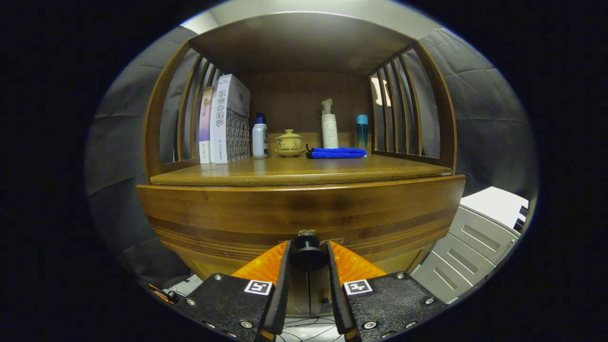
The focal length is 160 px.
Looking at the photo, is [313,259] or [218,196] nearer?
[313,259]

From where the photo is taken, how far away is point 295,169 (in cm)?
21.7

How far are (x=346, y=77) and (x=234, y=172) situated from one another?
554 millimetres

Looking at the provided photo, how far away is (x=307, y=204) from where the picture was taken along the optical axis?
16.6cm

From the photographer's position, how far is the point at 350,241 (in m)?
0.178

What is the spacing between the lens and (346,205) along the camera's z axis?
6.66 inches

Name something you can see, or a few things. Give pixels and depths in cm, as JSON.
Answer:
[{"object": "teal bottle", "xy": [361, 130], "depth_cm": 42.3}, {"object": "blue cap", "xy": [260, 118], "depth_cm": 36.9}, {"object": "pump bottle", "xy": [328, 126], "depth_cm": 42.2}, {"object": "dark round knob", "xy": [308, 251], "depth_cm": 12.7}, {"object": "lidded tea bowl", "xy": [289, 143], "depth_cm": 38.8}, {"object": "folded blue cloth", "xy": [337, 150], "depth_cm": 36.3}]

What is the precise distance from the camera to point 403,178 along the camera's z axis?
0.187 meters

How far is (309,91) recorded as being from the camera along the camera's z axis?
46.8 centimetres

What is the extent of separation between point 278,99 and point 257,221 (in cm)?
47.7

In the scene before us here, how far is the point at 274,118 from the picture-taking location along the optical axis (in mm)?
482

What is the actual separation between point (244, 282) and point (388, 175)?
20.0 centimetres

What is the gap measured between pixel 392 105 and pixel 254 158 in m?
0.423

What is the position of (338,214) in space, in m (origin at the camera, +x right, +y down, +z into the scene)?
(0.034, 0.049, 0.170)

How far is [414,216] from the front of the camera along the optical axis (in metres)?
0.182

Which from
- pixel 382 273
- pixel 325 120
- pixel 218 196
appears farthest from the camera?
pixel 325 120

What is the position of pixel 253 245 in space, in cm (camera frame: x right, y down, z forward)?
(-6.8, 9.7, 16.7)

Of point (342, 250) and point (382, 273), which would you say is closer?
point (382, 273)
